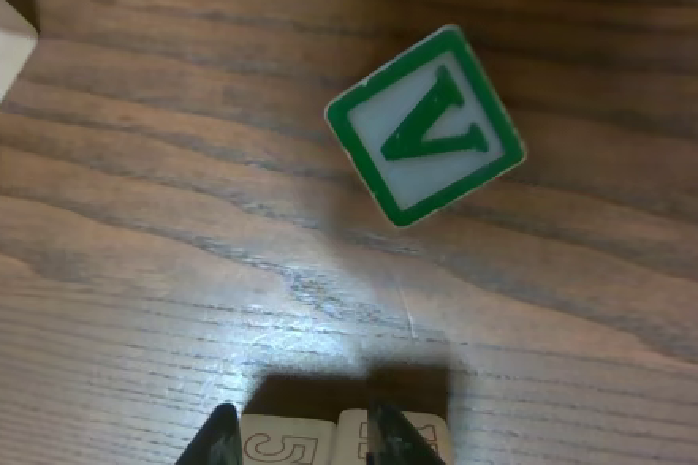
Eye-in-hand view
Tell me if the green block seen at <421, 122> is wider than 1.4 centimeters. True or false?
true
